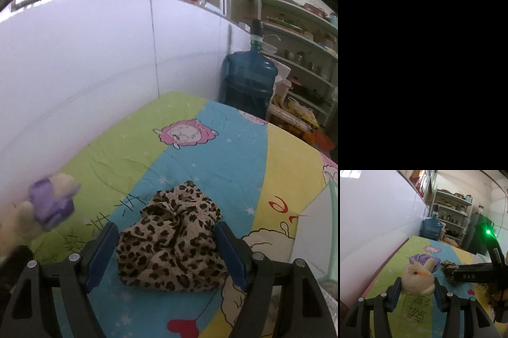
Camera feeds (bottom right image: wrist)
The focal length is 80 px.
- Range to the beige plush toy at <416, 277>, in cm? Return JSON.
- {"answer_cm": 9.8}
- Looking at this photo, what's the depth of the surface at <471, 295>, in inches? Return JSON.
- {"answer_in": 6.3}
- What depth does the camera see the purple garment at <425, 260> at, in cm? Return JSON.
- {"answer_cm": 13.8}
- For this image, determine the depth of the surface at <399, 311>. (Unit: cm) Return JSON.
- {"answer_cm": 9.9}
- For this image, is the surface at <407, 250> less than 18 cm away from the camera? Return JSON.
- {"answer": false}
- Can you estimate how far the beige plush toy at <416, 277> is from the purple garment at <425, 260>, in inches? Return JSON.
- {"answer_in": 1.8}
